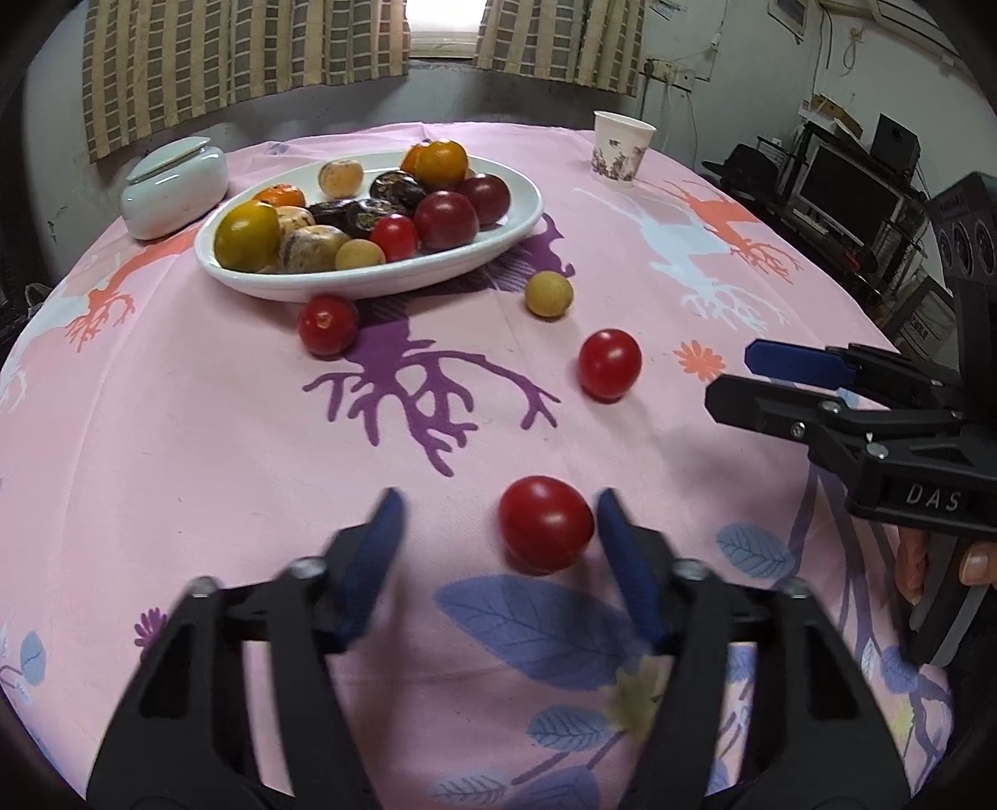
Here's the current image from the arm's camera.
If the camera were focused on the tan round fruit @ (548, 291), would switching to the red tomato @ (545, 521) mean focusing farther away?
no
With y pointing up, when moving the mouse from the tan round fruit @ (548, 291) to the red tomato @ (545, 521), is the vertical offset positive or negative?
negative
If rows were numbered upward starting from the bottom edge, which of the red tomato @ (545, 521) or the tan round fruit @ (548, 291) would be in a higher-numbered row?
the tan round fruit
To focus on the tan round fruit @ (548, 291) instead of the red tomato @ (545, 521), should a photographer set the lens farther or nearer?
farther
